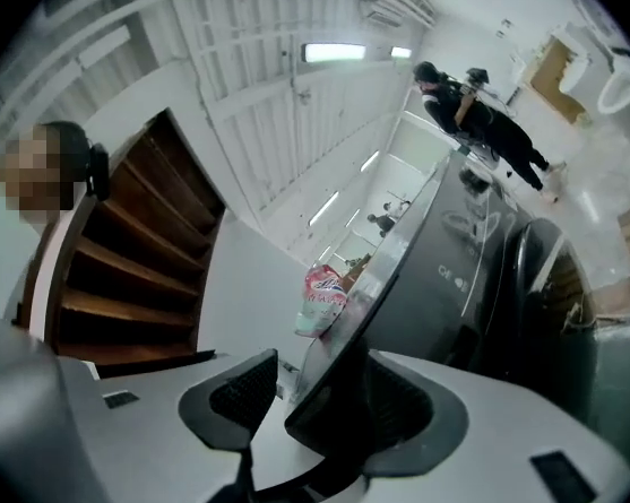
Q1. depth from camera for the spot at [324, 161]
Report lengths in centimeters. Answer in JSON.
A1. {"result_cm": 335.1}

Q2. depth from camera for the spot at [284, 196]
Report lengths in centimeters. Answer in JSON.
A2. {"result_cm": 297.9}

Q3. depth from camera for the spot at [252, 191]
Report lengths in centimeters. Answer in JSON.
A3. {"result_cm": 237.3}

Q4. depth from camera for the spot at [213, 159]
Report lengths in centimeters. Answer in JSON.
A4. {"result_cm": 135.1}

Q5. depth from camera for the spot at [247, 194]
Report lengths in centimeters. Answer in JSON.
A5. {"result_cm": 200.5}

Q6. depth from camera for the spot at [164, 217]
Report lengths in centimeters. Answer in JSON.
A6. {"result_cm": 112.6}

